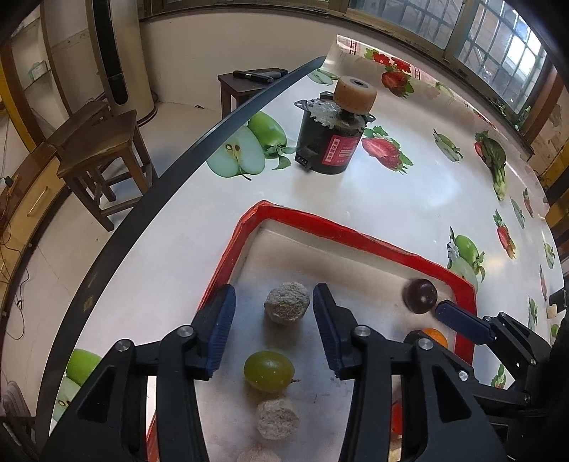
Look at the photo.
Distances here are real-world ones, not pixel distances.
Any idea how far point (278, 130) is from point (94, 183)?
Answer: Approximately 1209 mm.
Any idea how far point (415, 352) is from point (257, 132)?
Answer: Approximately 206 mm.
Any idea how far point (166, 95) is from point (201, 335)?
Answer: Approximately 2056 mm.
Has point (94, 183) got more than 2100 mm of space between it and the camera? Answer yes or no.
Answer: No.
